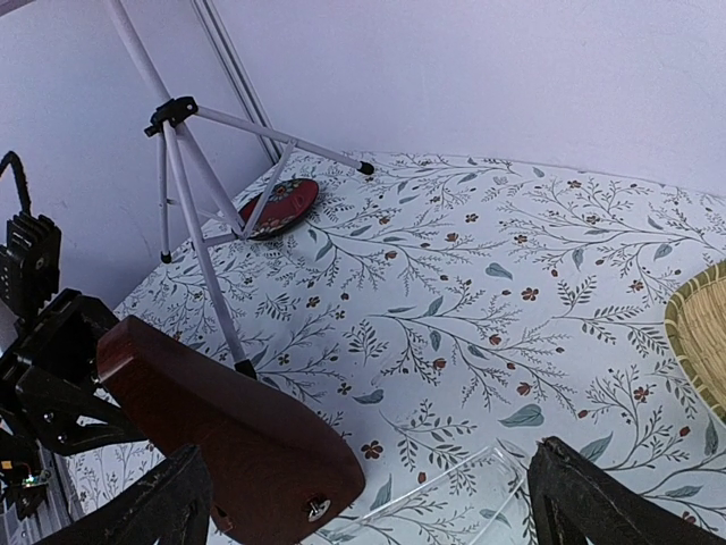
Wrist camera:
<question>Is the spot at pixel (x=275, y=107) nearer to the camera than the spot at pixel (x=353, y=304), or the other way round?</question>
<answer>The spot at pixel (x=353, y=304)</answer>
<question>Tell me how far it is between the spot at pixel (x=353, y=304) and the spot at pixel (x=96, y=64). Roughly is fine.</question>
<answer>63 centimeters</answer>
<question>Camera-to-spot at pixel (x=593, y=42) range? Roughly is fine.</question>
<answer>33 centimeters</answer>
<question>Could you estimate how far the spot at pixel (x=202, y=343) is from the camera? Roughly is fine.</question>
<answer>45 centimeters</answer>
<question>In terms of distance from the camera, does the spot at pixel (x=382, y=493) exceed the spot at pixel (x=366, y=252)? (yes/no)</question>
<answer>No</answer>
